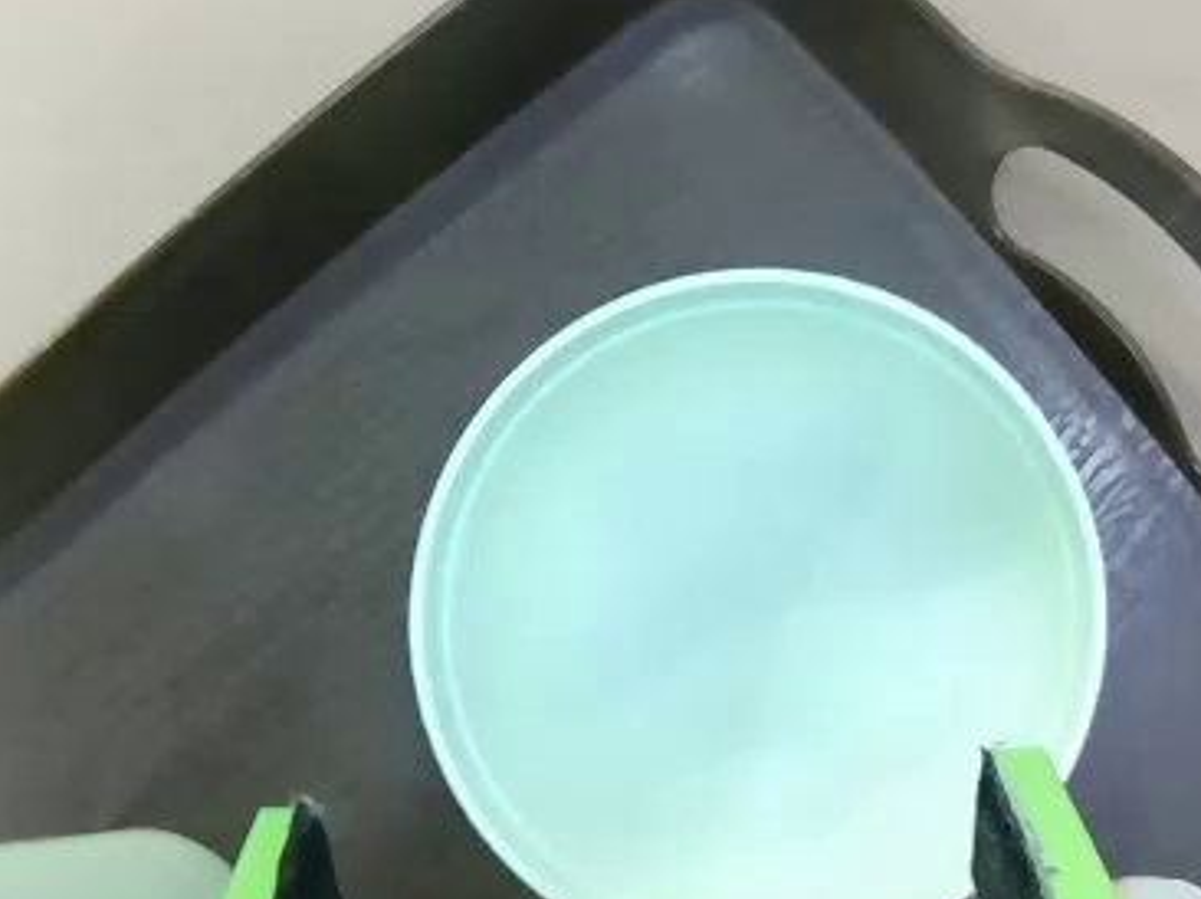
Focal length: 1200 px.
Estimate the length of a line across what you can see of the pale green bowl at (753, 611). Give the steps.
Real size ≈ 11.4 cm
Opposite edges: (532, 888), (972, 342)
Size in the image = sqrt((972 - 532)^2 + (888 - 342)^2) = 701 px
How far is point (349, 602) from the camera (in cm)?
25.6
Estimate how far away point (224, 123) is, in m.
0.288
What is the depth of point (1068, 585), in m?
0.179
